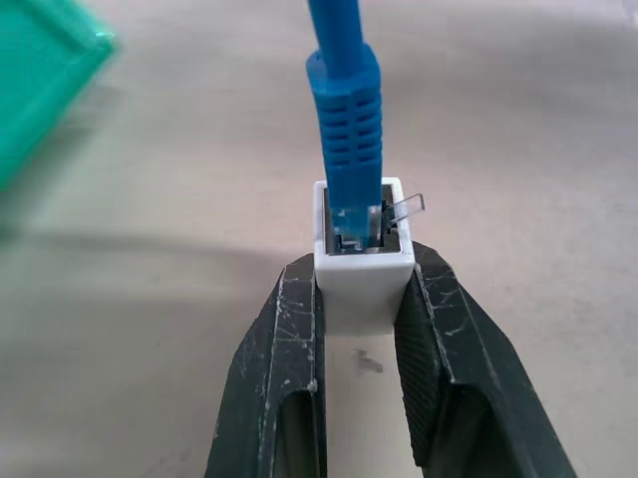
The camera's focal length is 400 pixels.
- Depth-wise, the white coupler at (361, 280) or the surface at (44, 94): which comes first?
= white coupler at (361, 280)
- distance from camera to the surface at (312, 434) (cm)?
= 6.2
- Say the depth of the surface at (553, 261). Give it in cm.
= 13.4
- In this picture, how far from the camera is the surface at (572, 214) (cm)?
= 14.7
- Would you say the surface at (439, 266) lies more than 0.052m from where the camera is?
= Yep
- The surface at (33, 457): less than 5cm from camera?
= Nope
